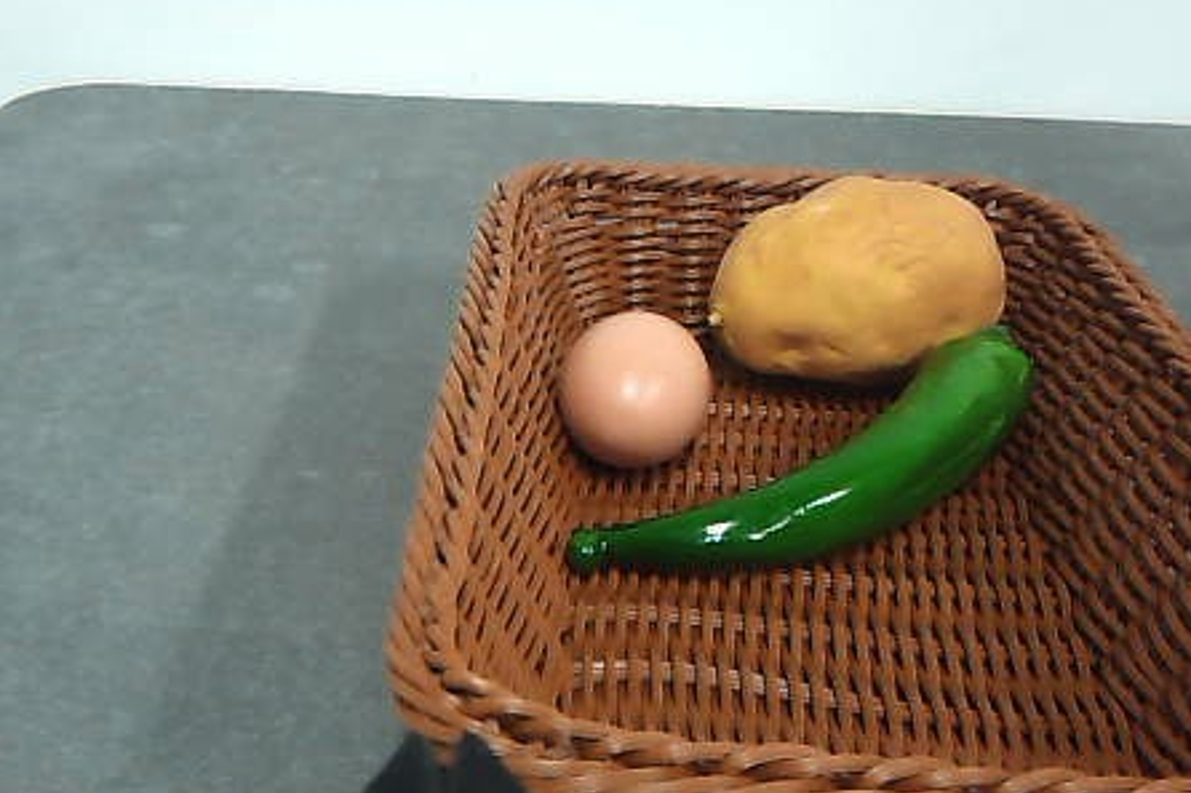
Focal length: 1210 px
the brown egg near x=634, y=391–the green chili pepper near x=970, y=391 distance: 9.4cm
